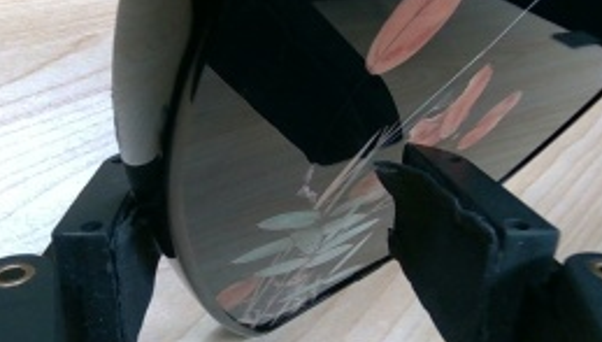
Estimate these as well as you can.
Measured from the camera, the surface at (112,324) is 3.0in away.
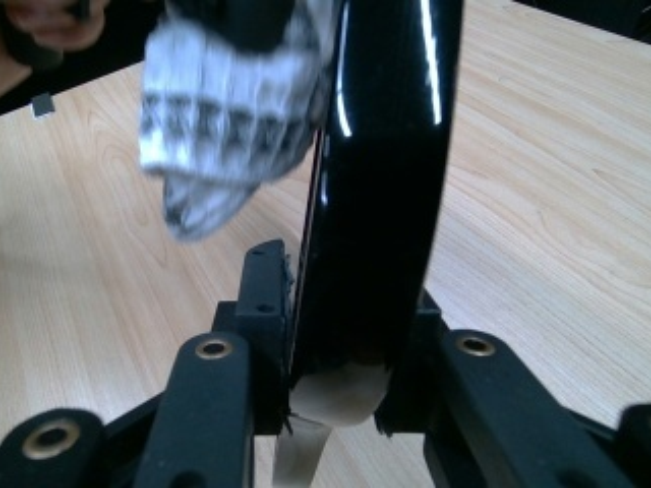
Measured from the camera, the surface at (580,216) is 12.0in away.
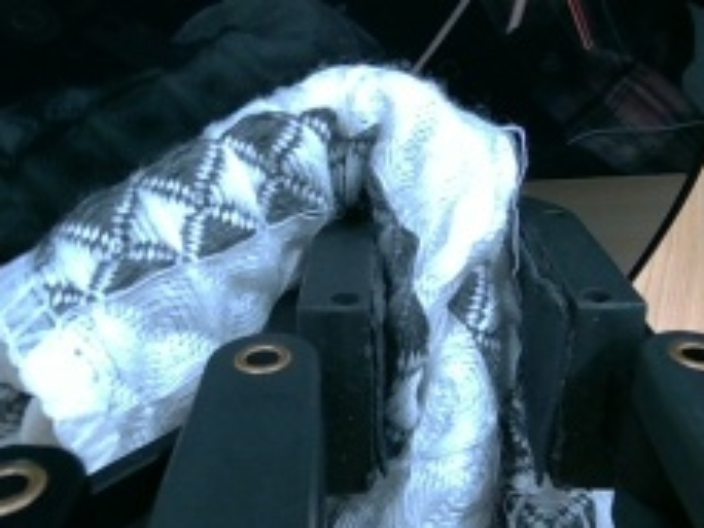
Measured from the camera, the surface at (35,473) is 2.4in away.
